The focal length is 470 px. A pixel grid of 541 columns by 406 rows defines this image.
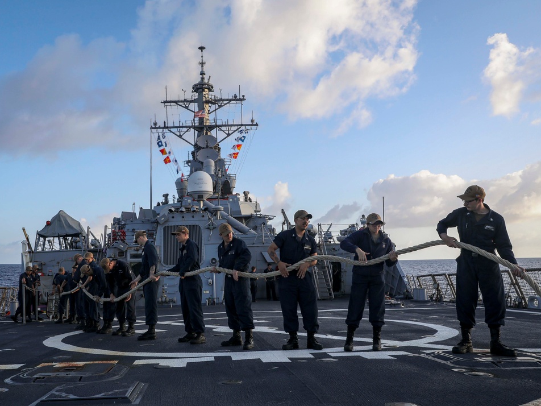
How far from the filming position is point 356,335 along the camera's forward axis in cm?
669

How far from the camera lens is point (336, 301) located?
16.1 metres

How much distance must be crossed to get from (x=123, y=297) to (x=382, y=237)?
182 inches

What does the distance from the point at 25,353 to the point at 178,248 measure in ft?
34.9

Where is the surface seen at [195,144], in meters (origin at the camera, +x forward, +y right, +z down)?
(24.98, -3.97, -3.07)

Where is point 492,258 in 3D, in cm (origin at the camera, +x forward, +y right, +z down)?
(443, 206, 52)

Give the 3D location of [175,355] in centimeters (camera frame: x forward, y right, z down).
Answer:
(543, -108, 174)

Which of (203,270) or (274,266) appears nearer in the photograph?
(203,270)

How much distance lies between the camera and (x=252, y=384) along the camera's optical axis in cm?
363

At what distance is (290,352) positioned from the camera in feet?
17.2

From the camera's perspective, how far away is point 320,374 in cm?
391

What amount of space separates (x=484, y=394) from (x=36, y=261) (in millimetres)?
19137

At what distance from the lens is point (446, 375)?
370cm

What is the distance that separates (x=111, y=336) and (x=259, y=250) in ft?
33.2

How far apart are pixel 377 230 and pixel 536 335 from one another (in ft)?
8.72

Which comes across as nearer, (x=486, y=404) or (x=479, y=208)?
(x=486, y=404)

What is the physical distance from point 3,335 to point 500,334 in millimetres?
8190

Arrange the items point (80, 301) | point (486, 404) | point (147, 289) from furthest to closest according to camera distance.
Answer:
point (80, 301)
point (147, 289)
point (486, 404)

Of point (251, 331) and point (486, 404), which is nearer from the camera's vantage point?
point (486, 404)

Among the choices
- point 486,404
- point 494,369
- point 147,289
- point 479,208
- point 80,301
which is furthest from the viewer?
point 80,301

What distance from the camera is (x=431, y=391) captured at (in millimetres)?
3226

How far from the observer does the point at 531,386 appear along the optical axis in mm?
3271

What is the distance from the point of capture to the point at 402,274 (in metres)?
18.1
